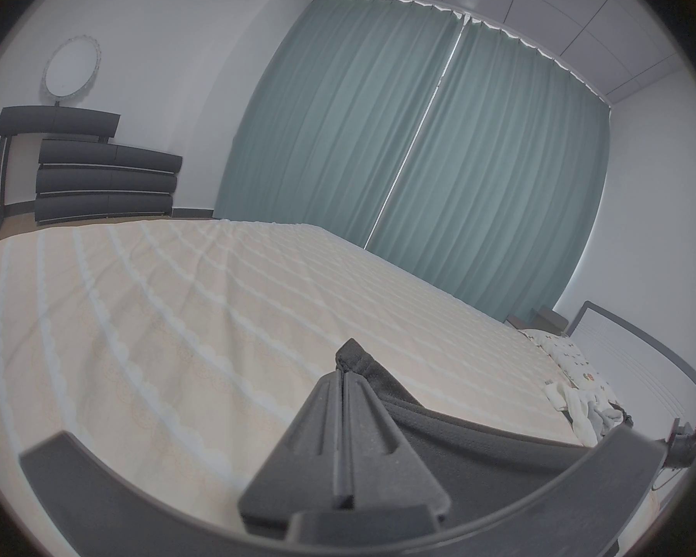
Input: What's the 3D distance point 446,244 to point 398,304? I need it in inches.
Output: 40.5 inches
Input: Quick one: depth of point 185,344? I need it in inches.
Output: 7.0 inches
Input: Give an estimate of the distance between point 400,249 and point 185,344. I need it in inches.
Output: 56.5 inches
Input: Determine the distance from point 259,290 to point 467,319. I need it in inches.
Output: 31.5 inches
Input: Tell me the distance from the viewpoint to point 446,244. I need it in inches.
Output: 54.1 inches
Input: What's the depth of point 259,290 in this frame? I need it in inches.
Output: 13.6 inches
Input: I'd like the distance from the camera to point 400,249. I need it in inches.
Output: 57.6 inches
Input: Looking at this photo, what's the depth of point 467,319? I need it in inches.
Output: 30.2 inches
